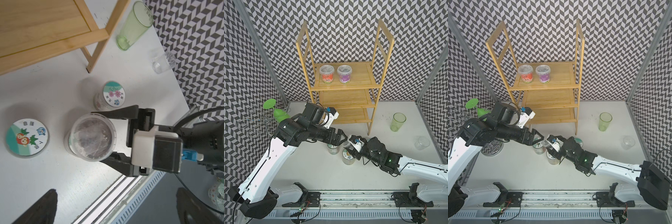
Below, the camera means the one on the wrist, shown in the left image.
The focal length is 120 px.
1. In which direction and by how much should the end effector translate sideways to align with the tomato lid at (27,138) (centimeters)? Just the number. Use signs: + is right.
-18.1
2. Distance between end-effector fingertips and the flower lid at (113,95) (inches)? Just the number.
12.4
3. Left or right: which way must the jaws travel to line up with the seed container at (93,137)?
left
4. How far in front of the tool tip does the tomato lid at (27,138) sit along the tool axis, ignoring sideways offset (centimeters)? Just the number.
16.1
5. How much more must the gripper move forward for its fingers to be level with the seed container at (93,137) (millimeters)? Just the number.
92
